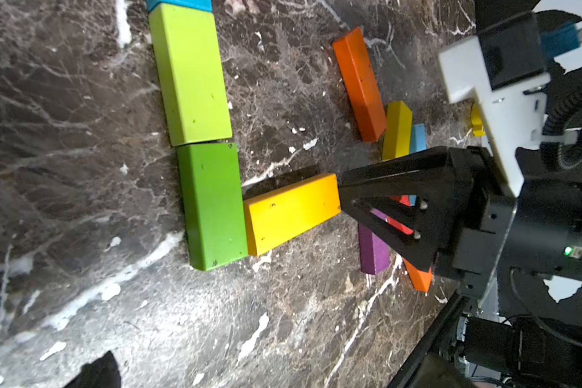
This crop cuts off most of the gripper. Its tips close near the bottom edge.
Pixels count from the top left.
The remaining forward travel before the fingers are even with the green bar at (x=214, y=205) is 3 in.
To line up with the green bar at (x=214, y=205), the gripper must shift left.
